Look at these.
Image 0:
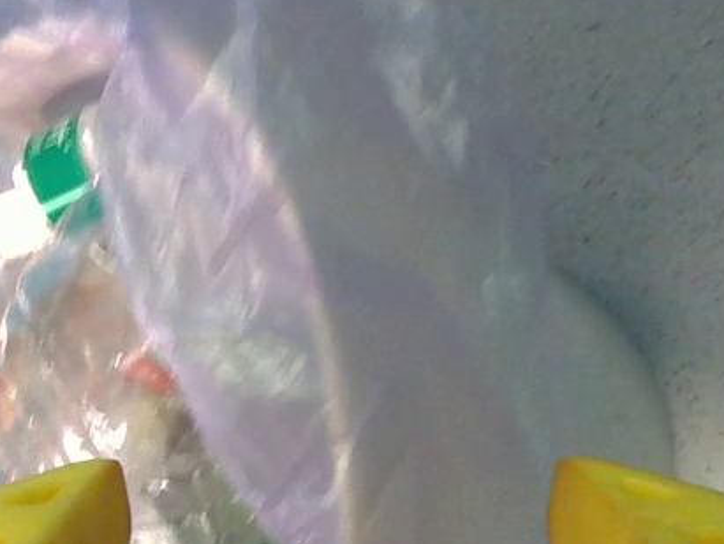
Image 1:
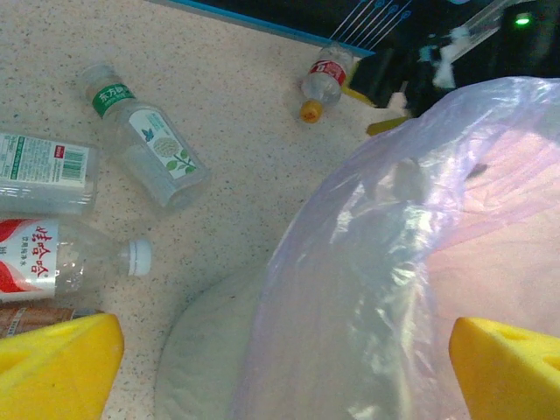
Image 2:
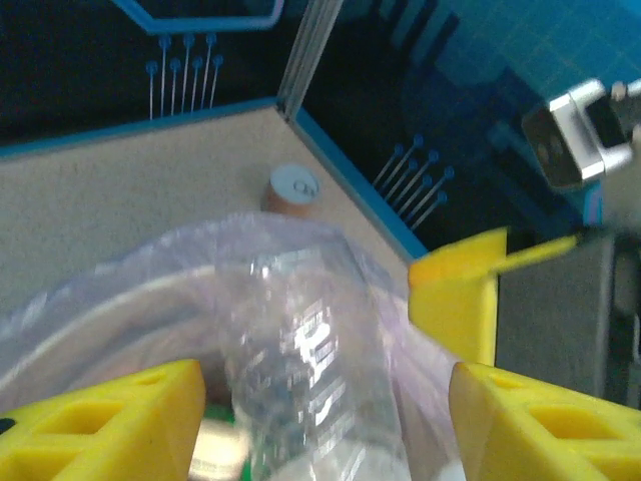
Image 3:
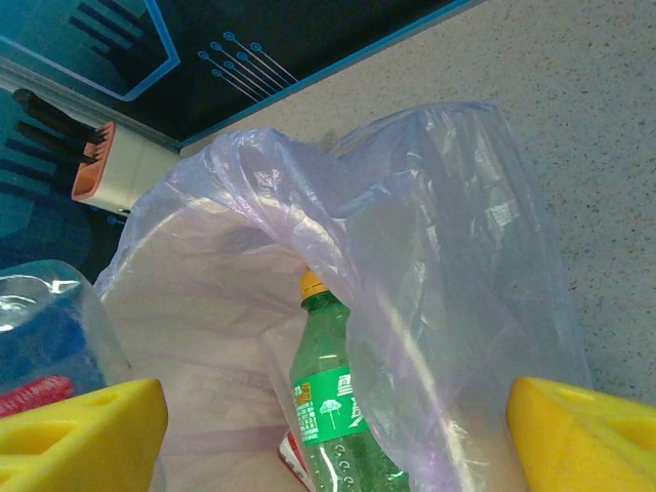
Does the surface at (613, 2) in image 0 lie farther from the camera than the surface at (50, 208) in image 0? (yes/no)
yes
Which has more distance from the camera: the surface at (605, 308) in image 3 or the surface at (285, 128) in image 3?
the surface at (285, 128) in image 3
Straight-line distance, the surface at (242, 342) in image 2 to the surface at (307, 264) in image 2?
~0.051 meters
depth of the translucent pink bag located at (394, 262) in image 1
~0.085 meters
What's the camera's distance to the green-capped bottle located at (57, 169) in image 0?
~0.188 meters
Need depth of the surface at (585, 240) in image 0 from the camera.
~0.394 meters
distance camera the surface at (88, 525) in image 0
~0.079 meters
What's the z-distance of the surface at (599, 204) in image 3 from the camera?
~0.338 meters
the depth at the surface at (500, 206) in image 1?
~0.210 meters
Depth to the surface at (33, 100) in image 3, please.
~0.577 meters
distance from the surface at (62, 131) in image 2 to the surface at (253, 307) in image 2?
~0.527 meters
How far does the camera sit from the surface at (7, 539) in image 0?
~0.068 meters
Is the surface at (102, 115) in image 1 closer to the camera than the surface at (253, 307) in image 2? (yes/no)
no
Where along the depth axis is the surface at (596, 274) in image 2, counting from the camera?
~0.118 meters
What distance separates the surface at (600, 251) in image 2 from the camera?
~0.118 meters
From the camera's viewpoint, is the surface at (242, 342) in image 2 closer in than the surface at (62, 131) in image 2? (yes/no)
yes
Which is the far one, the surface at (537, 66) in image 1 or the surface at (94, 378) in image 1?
the surface at (537, 66) in image 1
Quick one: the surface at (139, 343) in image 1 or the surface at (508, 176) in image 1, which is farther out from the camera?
the surface at (139, 343) in image 1
